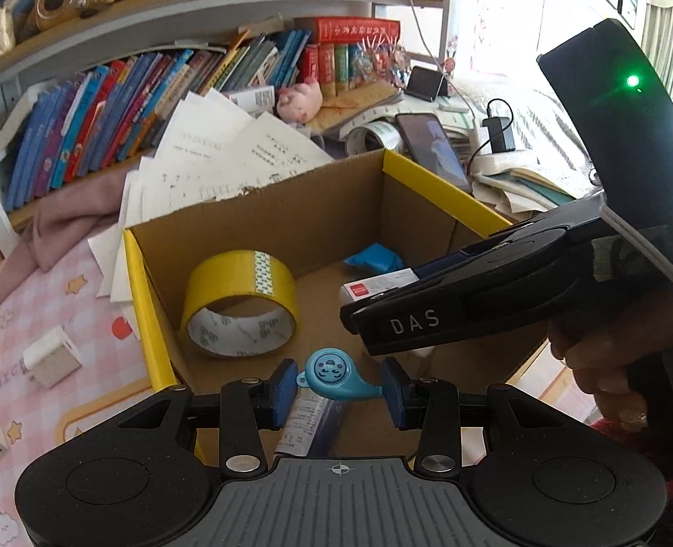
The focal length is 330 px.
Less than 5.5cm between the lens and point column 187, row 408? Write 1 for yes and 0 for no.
0
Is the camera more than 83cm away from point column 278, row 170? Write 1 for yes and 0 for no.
0
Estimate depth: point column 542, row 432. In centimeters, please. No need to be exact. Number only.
6
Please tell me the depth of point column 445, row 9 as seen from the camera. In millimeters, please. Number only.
519
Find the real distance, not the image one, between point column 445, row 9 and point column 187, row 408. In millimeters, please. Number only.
796
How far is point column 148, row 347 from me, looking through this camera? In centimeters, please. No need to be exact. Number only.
13
